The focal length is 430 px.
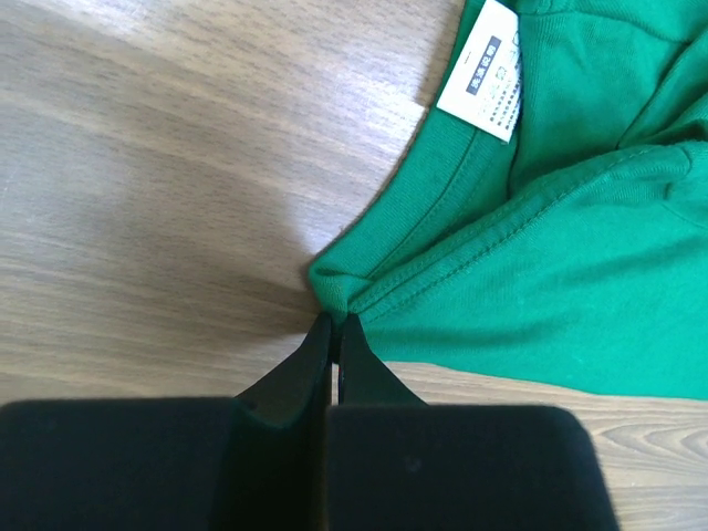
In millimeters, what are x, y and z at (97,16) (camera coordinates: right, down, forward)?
(-59, -58, 97)

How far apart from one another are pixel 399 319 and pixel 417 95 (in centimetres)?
7.7

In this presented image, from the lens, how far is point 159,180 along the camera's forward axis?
0.381ft

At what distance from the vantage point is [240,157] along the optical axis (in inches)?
4.75

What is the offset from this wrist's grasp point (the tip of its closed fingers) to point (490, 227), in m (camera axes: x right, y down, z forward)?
(0.052, -0.032, 0.001)

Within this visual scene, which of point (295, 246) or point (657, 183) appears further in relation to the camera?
point (657, 183)

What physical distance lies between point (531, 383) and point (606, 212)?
0.087 meters

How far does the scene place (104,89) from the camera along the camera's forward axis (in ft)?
0.339

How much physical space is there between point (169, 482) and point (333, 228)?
11.3cm

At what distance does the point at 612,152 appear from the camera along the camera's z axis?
15.3cm

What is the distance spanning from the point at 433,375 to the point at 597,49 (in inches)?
5.26

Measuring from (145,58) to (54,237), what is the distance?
0.052m

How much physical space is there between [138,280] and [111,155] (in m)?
0.036

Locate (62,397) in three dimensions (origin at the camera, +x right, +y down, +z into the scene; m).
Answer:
(-0.093, 0.040, 0.135)

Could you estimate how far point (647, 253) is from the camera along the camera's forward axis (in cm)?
19.2

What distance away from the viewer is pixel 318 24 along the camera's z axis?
113 mm

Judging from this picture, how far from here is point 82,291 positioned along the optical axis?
121 mm

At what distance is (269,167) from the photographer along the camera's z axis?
0.125 meters

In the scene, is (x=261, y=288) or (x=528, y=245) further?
(x=528, y=245)

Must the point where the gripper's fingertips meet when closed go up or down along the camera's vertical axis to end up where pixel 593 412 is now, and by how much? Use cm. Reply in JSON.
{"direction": "down", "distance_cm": 6.3}

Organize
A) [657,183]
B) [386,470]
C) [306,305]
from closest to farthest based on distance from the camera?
[386,470] < [306,305] < [657,183]

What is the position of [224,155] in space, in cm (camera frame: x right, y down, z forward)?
(-3.7, -3.2, 11.9)

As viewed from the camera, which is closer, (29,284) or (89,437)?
(89,437)

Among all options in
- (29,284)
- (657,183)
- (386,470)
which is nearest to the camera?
(386,470)

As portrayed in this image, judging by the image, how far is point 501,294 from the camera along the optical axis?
0.170 metres

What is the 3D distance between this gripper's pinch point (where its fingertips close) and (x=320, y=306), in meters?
0.008

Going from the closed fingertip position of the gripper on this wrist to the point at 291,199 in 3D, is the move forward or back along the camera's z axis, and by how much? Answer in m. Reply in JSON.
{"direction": "back", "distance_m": 0.019}
